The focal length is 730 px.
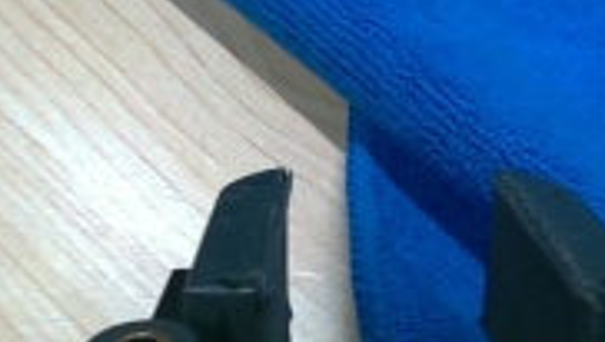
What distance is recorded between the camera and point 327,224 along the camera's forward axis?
0.137 m

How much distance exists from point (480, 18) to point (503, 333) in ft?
0.300

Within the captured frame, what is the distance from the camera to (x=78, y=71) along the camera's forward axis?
0.527ft

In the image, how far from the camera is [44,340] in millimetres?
127

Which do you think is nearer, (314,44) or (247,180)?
(247,180)

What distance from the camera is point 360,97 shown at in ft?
0.476

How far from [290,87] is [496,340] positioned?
83 millimetres

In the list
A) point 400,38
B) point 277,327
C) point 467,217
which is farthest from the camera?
point 400,38

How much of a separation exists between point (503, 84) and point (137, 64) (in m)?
0.080

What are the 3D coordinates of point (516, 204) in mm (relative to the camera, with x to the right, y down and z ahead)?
(27, 4, 91)

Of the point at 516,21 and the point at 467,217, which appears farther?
the point at 516,21

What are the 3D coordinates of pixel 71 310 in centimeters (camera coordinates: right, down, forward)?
(-4.1, 2.5, 13.0)

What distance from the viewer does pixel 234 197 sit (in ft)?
0.307

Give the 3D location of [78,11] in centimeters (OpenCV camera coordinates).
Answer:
(-5.2, -3.7, 17.1)

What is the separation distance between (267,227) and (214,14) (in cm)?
9.9

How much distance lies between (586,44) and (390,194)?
70 millimetres

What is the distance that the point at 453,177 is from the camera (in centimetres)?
12.4

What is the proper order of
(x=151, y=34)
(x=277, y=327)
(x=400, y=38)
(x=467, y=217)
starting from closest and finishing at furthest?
(x=277, y=327) < (x=467, y=217) < (x=400, y=38) < (x=151, y=34)

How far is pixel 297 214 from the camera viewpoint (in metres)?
0.141

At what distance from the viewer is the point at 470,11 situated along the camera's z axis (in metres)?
0.163

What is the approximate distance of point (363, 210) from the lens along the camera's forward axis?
12.9cm

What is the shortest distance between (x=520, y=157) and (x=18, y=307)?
0.092 m

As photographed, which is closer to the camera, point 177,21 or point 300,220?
point 300,220
